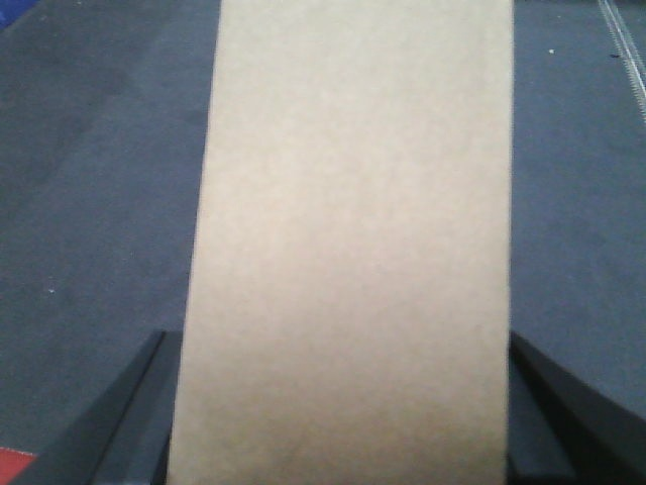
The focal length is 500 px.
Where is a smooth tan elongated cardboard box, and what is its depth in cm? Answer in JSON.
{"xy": [353, 201], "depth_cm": 7.9}
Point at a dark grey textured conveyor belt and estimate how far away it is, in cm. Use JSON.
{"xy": [92, 201], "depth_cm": 53.5}
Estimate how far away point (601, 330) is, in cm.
44.9
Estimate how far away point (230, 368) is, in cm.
7.8
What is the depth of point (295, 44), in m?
0.084
